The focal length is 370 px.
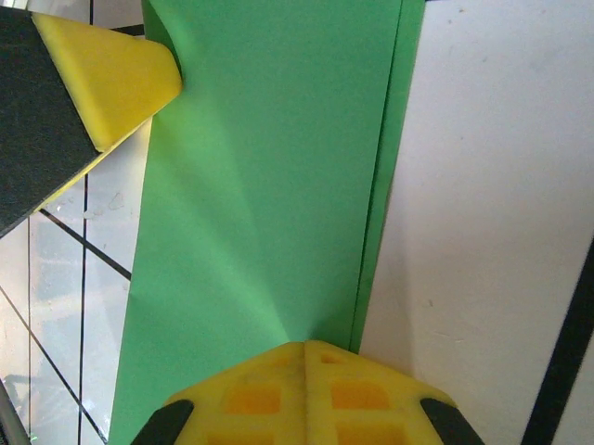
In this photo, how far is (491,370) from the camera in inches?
2.65

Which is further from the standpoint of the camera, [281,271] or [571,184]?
[281,271]

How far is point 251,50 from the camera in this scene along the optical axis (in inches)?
3.98

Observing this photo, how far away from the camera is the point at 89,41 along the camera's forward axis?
0.310 ft

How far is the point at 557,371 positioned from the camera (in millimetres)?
61

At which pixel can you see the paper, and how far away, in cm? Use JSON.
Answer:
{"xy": [269, 167], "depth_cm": 10.0}

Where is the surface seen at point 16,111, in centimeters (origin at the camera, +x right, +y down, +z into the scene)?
(-7.0, -2.8, 9.0)

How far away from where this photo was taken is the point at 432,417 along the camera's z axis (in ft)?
0.189

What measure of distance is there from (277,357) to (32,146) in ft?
0.268

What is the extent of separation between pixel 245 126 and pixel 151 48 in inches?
1.56

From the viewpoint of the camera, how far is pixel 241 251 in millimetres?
109

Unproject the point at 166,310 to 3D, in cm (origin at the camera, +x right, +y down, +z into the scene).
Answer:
(-4.7, 3.1, 13.3)

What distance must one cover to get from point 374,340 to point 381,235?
0.95 inches

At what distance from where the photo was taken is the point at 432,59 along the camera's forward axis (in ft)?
0.230

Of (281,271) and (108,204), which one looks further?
(108,204)

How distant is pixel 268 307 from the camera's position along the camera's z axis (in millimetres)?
104

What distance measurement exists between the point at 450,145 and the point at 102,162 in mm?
157

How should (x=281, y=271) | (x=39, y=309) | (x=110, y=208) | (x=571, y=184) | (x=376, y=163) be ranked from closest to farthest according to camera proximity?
(x=571, y=184) < (x=376, y=163) < (x=281, y=271) < (x=110, y=208) < (x=39, y=309)
